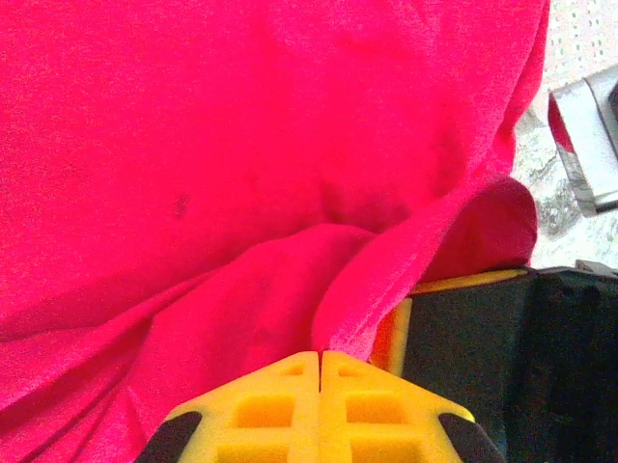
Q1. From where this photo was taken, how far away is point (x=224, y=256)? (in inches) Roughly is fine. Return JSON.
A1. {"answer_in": 7}

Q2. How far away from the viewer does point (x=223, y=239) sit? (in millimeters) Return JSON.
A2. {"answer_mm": 175}

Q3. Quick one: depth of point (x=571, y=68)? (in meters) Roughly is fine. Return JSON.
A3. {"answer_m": 0.33}

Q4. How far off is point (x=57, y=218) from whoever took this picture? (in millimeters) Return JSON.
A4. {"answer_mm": 142}

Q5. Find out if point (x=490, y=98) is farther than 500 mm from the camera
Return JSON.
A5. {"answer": false}

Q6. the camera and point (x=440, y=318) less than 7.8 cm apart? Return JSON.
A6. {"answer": false}

